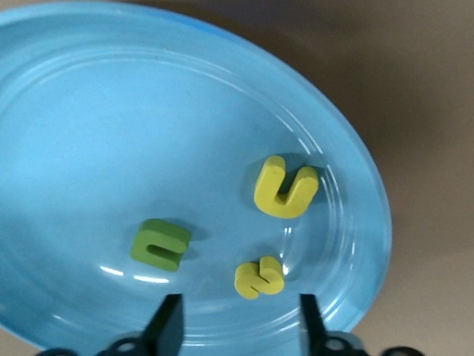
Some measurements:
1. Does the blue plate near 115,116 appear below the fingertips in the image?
no
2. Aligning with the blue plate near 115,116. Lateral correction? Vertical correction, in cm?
4.6cm left and 8.7cm up
